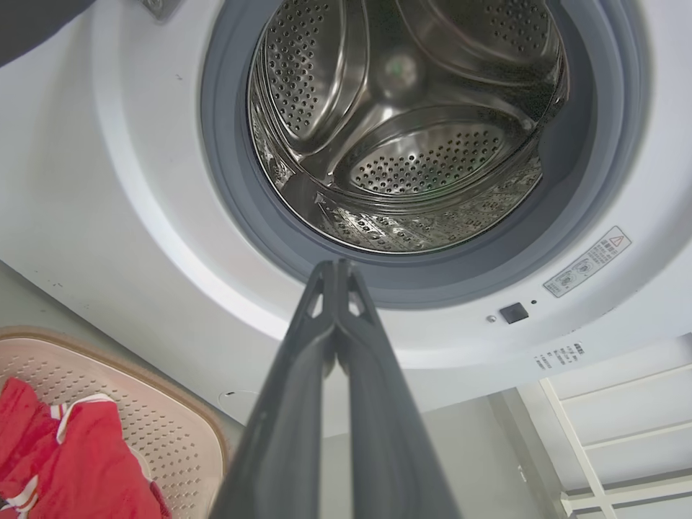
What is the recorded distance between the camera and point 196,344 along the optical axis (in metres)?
0.461

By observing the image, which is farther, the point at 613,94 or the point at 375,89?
the point at 375,89

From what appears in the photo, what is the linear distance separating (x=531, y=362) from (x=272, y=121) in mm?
595

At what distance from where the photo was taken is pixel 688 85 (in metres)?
0.231

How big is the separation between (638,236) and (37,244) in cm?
61.9

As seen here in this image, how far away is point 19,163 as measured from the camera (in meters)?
0.329

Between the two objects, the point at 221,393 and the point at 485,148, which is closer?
the point at 221,393

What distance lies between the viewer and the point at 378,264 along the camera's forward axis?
0.425 metres

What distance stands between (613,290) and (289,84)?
598 millimetres

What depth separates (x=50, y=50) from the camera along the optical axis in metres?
0.259

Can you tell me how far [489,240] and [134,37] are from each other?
374mm

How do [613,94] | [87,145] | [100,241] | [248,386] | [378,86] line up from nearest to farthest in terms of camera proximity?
1. [613,94]
2. [87,145]
3. [100,241]
4. [248,386]
5. [378,86]

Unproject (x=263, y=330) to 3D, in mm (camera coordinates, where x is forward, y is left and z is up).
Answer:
(423, 98, -85)

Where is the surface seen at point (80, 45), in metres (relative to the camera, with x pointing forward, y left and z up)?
(0.256, 0.203, 0.164)

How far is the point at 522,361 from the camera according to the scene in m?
0.391

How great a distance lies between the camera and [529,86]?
0.584m

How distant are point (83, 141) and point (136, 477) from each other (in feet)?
1.146

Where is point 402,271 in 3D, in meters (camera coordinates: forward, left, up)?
(0.411, -0.065, -0.014)

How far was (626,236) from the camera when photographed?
12.07 inches

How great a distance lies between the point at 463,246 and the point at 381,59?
0.388 meters

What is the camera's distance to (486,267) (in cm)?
35.9

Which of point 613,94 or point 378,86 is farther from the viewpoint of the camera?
point 378,86

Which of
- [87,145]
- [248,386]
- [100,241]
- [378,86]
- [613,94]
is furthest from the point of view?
[378,86]
